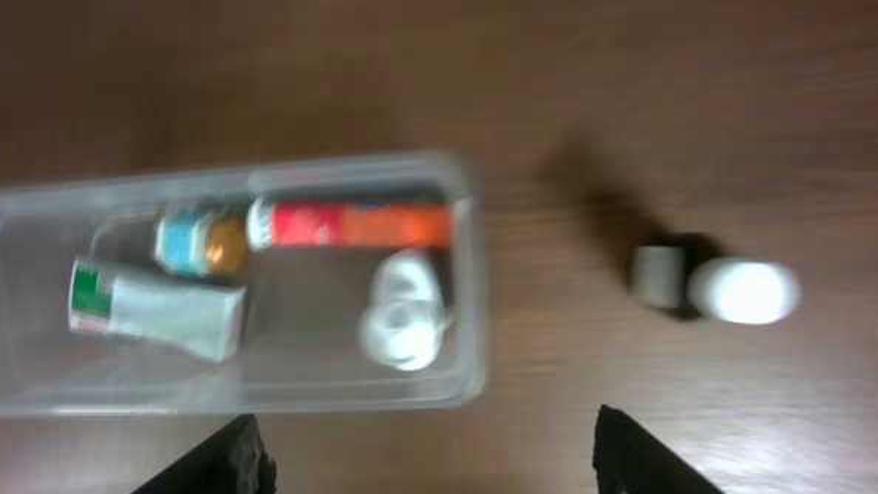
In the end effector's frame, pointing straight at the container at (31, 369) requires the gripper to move down.
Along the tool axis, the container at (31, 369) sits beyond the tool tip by 25 centimeters.
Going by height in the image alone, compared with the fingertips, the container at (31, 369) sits higher.
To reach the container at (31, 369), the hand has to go left.
